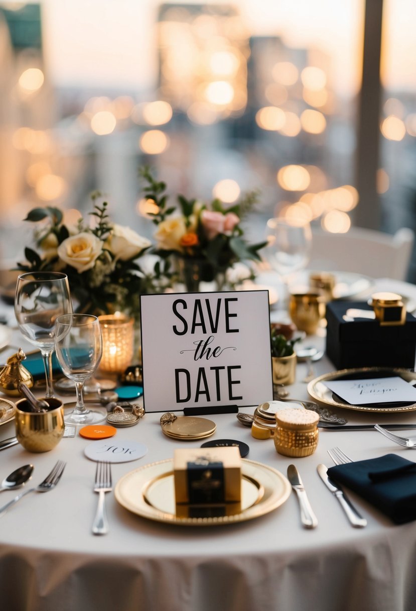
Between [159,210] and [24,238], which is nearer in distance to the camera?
[159,210]

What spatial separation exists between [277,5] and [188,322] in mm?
2887

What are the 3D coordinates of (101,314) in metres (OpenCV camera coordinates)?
(-0.25, 0.02, 1.41)

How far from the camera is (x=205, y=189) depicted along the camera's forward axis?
3.76 meters

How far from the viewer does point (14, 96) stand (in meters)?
3.60

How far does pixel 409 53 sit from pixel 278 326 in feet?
8.46

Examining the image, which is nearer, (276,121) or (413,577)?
(413,577)

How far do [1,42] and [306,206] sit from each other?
6.65 feet

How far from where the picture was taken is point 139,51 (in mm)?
3555

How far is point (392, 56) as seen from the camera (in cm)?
337

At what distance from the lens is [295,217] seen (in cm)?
381

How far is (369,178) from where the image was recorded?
343cm

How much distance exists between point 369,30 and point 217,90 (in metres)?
0.90

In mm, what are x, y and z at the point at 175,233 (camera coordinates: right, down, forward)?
(-78, -173, 1487)

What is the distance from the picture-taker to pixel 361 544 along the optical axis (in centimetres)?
77

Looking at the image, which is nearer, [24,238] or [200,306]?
[200,306]

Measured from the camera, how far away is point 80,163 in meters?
3.76

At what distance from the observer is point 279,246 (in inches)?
69.1

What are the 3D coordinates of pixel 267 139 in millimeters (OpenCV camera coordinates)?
(356, -986, 3672)

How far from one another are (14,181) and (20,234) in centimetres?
130

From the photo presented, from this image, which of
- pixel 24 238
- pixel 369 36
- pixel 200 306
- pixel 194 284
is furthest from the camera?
pixel 369 36

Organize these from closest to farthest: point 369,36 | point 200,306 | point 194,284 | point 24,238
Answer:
point 200,306, point 194,284, point 24,238, point 369,36

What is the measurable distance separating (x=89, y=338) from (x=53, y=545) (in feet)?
1.30
